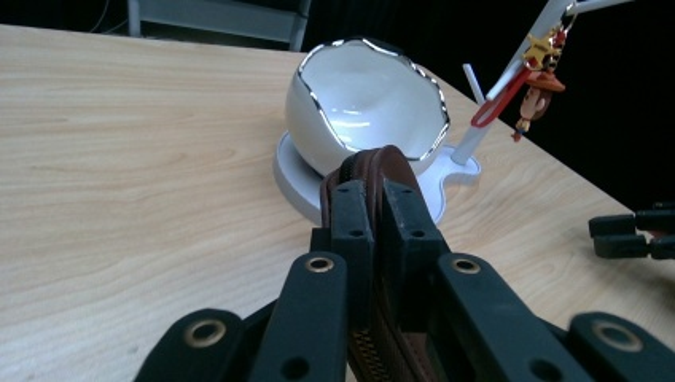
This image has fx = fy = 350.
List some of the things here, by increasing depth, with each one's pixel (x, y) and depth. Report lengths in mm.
1. white stand: [296, 180]; 286 mm
2. red keychain charm: [543, 54]; 305 mm
3. white bowl: [346, 97]; 334 mm

